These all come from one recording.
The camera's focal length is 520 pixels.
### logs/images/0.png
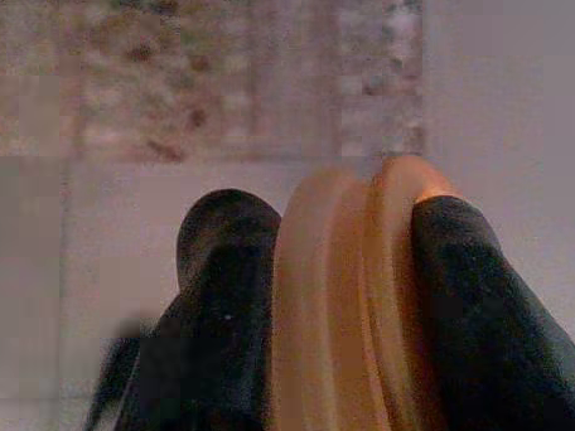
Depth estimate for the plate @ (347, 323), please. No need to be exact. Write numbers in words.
sixty-eight millimetres

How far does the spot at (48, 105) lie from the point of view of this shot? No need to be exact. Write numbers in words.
six hundred forty-nine millimetres

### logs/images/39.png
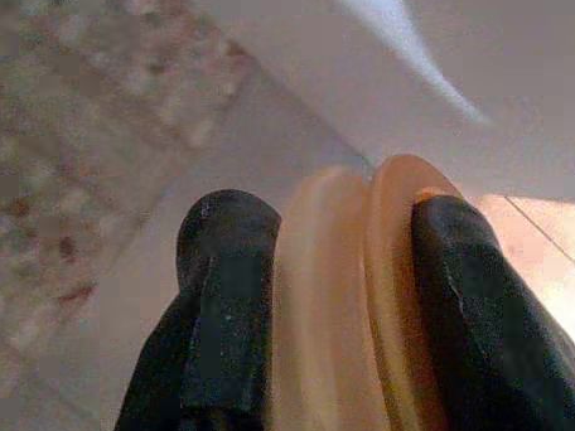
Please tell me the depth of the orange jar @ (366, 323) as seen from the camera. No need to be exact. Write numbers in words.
sixty-eight millimetres

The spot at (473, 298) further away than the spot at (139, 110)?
nope

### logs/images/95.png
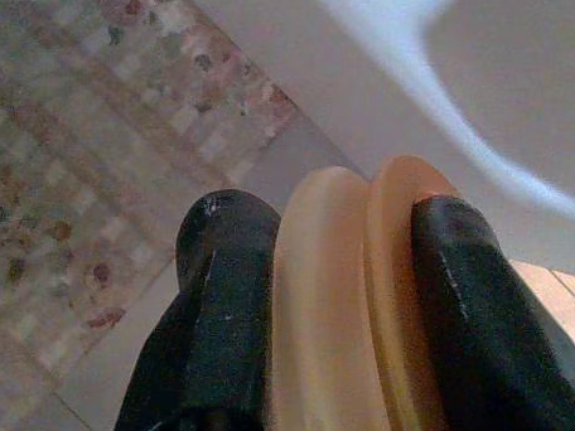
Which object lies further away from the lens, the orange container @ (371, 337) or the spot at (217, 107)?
the spot at (217, 107)

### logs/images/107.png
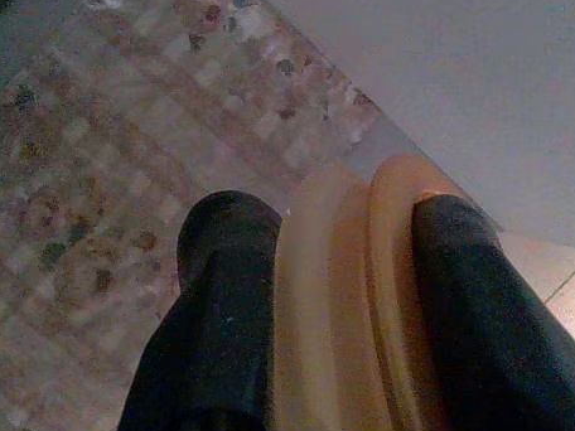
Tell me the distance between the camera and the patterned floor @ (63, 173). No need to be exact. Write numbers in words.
six hundred sixty-two millimetres

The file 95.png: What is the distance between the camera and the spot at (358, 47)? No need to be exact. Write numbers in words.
two hundred eighty-five millimetres

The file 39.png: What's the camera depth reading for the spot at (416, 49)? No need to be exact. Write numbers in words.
two hundred fifty-two millimetres

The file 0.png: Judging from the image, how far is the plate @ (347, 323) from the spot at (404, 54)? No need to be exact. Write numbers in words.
seven hundred forty-nine millimetres

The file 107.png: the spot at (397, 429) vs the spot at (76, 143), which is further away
the spot at (76, 143)

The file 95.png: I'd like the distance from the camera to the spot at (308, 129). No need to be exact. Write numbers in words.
six hundred sixty millimetres

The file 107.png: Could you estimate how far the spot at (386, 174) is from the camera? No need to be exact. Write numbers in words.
ninety millimetres

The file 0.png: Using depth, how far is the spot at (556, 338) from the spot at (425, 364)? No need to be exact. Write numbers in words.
sixteen millimetres

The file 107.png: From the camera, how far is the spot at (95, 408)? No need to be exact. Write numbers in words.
six hundred ninety-two millimetres

